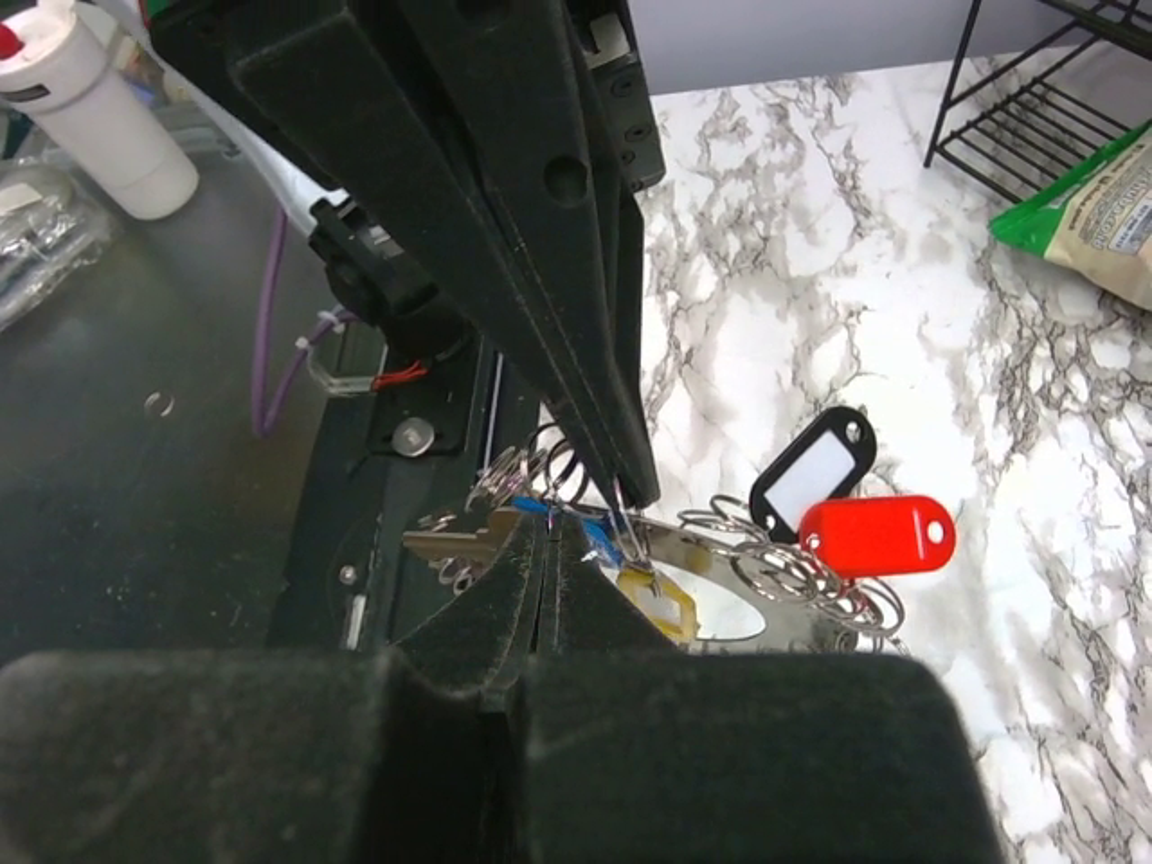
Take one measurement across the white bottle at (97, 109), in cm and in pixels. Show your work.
Actual span: about 7.7 cm
Edges: (52, 142), (130, 86)
Apparent span = sqrt((130 - 52)^2 + (142 - 86)^2) = 96 px
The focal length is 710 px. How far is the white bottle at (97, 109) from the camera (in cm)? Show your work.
Depth = focal length * actual span / apparent span = 710 * 7.7 / 96 = 56.9 cm
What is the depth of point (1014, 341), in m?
0.45
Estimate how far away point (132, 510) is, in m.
0.51
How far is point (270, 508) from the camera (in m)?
0.49
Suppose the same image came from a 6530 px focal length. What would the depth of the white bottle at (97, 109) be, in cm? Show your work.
Depth = focal length * actual span / apparent span = 6530 * 7.7 / 96 = 523.8 cm
